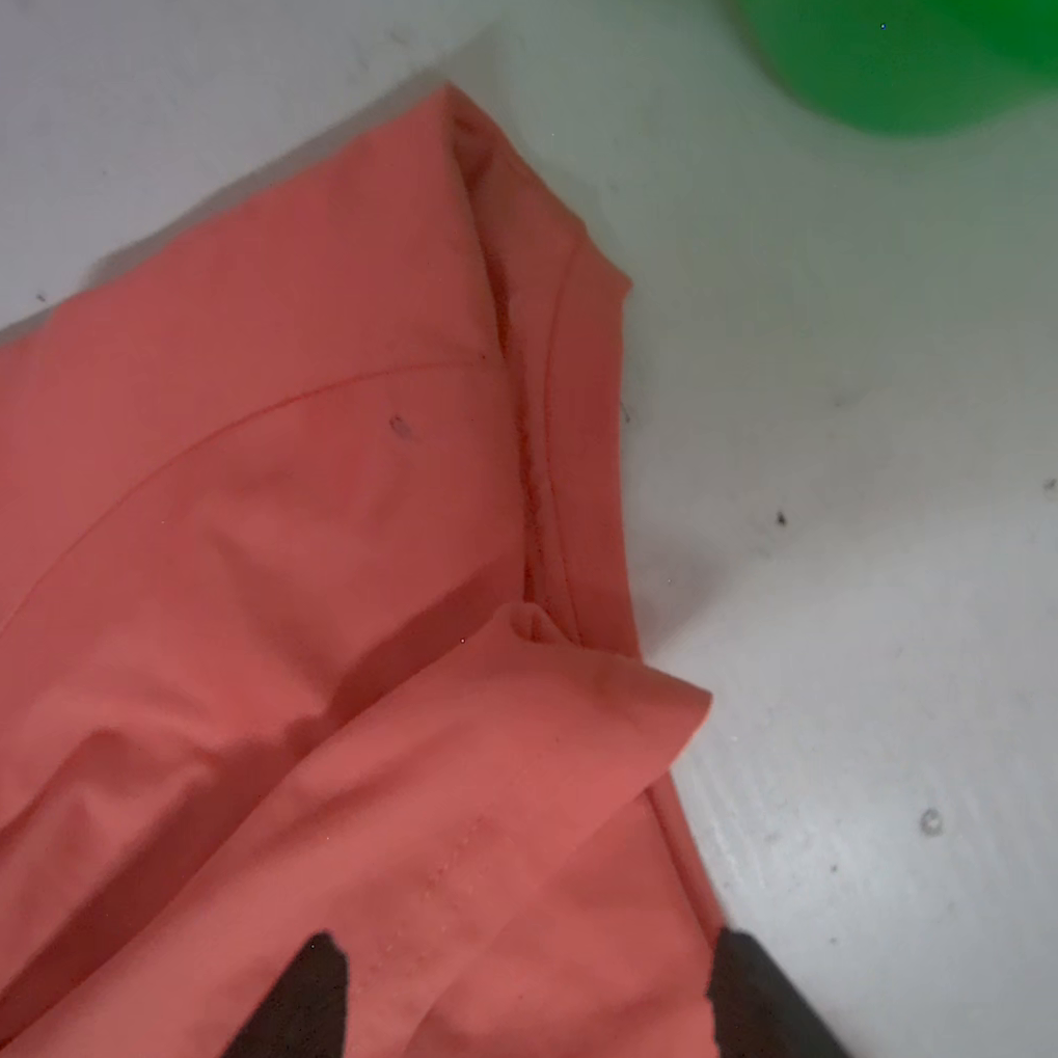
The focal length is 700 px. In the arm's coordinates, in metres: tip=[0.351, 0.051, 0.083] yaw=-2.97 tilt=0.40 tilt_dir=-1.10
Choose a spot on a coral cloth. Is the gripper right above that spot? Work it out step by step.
Coral cloth: pixel (134, 667)
Where the gripper would land: (547, 814)
Offset right in the picture ≈ -0.101 m
Offset up in the picture ≈ 0.024 m
Picture right, in the arm's axes = (cos(yaw), sin(yaw)) = (cos(-2.97), sin(-2.97)) = (-0.985, -0.171)
Picture up, in the arm's axes = (-sin(yaw), cos(yaw)) = (0.171, -0.985)
Move = offset right × picture right + offset up × picture up = -0.101 × (-0.985, -0.171) + 0.024 × (0.171, -0.985) = (0.104, -0.006) m
Goal = tip + move = (0.351, 0.051) + (0.104, -0.006) = (0.455, 0.045) m
Length of the move = √(0.104² + (-0.006)²) = 0.104 m
Lined up (within 0.02 m)? 0.104 ≥ 0.02, so no
